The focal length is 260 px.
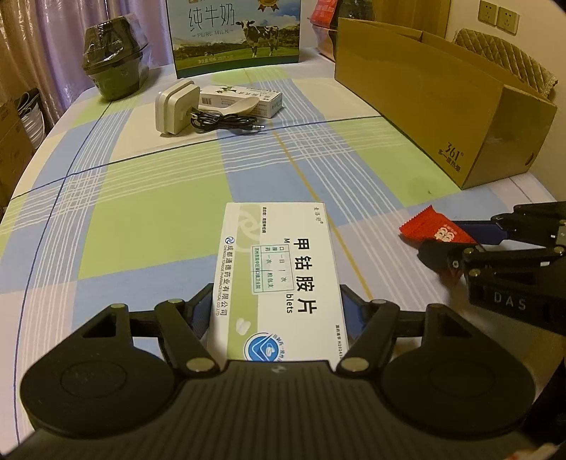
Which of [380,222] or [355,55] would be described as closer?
[380,222]

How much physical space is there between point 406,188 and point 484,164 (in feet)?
0.331

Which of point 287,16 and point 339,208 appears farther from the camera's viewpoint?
point 287,16

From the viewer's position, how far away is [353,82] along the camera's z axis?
0.388 meters

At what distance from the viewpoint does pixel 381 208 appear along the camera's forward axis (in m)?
0.221

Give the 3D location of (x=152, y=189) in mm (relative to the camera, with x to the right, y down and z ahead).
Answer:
(-125, -35, 241)

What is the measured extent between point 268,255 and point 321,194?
10.4cm

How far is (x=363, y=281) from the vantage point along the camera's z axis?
17.3 cm

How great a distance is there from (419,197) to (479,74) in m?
0.144

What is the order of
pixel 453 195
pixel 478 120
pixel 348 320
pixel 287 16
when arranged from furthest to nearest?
pixel 287 16
pixel 453 195
pixel 478 120
pixel 348 320

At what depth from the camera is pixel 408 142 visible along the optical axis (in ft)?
0.987

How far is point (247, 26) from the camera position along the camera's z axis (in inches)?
16.57

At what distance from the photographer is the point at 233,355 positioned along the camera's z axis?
0.111 m

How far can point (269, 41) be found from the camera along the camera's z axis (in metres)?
0.461

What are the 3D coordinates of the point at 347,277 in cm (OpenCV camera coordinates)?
(4.8, 3.7, 17.5)

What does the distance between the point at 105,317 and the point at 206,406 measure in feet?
0.185

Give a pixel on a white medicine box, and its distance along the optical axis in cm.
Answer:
(279, 276), 14.1 cm

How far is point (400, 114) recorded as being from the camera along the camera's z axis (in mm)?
304
